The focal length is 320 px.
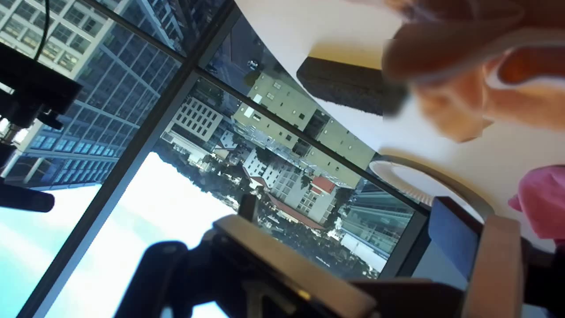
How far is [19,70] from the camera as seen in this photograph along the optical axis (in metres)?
0.43

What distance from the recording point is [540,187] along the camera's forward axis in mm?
328

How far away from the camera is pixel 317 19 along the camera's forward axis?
30.3 centimetres

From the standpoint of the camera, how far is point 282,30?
0.36m

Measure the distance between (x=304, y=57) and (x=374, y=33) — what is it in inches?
5.34

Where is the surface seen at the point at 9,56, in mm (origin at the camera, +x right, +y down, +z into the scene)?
(-359, -137, 424)

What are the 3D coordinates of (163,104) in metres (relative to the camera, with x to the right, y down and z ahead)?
(-0.576, -0.272, 1.553)

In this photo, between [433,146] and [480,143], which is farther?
[433,146]

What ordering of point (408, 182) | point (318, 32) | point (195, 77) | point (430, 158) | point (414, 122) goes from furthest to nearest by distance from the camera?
point (195, 77), point (408, 182), point (430, 158), point (414, 122), point (318, 32)

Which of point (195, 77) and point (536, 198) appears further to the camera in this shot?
point (195, 77)

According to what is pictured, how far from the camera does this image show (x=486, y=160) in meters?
0.37

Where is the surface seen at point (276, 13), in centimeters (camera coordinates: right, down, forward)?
(-0.8, -15.4, 33.9)

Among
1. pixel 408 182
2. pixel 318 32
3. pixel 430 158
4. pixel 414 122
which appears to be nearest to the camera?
pixel 318 32

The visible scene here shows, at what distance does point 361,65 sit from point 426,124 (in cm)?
10.9

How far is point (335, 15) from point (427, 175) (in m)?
0.35

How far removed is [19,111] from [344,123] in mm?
473

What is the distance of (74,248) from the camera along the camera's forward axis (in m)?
1.45

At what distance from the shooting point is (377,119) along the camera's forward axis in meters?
0.45

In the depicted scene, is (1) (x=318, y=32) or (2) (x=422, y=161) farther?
(2) (x=422, y=161)

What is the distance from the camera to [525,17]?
0.17m

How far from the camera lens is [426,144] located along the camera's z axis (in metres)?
0.43

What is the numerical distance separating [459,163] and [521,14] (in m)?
0.30

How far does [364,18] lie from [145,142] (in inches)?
57.06
